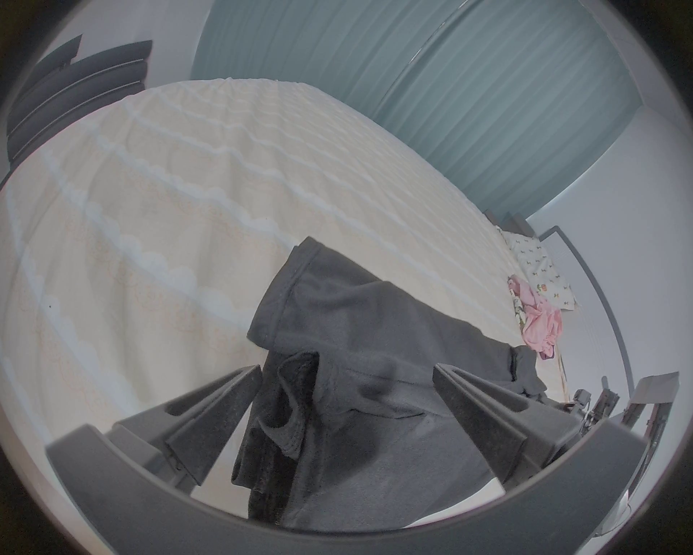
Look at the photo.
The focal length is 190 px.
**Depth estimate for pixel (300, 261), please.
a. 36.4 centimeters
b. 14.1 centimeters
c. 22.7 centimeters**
b

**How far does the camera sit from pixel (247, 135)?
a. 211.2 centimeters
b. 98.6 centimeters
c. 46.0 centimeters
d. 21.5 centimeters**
d

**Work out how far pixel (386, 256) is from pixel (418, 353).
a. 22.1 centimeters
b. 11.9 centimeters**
b

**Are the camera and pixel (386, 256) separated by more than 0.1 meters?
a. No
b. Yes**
b

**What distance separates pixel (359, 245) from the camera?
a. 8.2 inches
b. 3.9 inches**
a

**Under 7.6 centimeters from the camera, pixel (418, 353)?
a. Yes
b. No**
b

